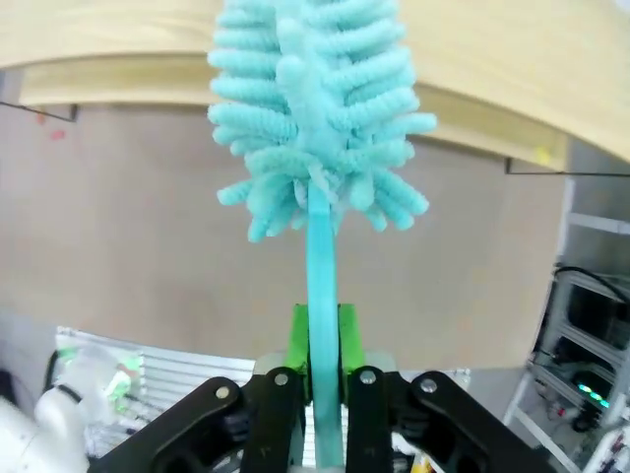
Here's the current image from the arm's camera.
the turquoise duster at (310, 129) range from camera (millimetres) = 102
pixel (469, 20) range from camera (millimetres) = 219
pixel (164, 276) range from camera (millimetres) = 572
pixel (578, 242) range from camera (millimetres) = 1556
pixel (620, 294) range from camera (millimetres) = 1039
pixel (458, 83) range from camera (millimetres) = 227
